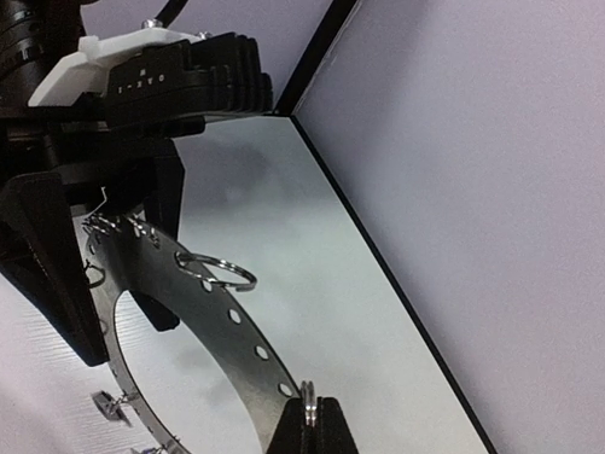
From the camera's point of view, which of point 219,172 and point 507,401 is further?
point 219,172

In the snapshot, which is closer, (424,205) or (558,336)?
(558,336)

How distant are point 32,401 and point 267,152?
572mm

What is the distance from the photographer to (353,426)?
49.4 cm

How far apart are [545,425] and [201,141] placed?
2.398 ft

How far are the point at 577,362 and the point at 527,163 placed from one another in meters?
0.290

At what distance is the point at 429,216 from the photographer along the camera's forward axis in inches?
25.87

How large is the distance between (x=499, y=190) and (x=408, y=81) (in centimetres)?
25.0

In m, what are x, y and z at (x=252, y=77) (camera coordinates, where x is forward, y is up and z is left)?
(0.118, 0.045, 0.015)

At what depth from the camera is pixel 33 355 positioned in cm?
37.3

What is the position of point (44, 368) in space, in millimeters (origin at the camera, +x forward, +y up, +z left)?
(372, -157, 279)

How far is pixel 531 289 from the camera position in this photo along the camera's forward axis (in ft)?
1.703

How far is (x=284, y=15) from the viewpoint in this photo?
747 mm

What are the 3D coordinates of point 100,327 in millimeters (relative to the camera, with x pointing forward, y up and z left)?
(148, -41, 80)

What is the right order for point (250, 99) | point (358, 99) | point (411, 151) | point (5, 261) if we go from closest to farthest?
point (250, 99), point (5, 261), point (411, 151), point (358, 99)

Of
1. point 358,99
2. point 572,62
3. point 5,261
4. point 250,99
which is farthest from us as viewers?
point 358,99

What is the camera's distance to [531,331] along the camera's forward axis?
520mm

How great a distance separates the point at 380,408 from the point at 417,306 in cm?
21.8

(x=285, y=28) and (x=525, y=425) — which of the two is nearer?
(x=525, y=425)

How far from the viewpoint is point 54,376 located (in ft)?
1.225

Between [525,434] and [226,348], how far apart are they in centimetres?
62.6

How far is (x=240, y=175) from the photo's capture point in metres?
0.694

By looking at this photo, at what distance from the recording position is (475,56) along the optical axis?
557 millimetres
